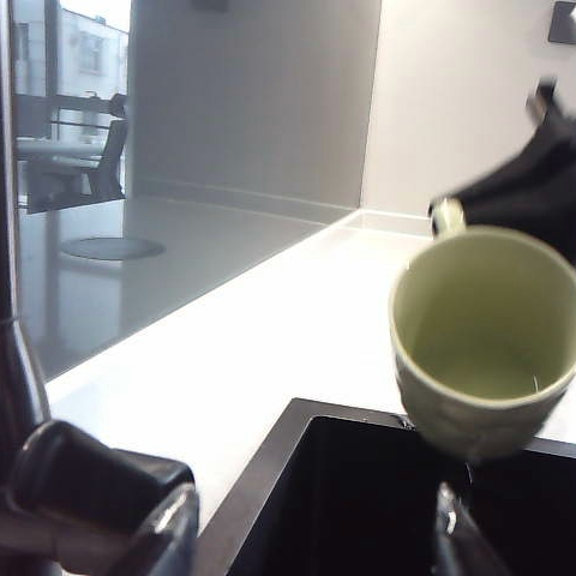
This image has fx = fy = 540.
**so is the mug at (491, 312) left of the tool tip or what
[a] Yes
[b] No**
[b]

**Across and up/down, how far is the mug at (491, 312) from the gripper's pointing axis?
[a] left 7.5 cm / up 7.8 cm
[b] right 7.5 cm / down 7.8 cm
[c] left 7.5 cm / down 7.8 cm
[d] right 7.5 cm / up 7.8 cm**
[b]

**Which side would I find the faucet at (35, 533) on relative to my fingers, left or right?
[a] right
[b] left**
[b]

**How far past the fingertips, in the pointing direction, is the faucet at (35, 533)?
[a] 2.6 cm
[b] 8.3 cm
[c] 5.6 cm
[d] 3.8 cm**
[c]

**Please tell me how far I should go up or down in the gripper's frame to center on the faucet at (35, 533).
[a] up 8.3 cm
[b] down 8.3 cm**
[b]

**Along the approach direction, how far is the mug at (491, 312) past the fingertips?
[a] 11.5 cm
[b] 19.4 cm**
[b]

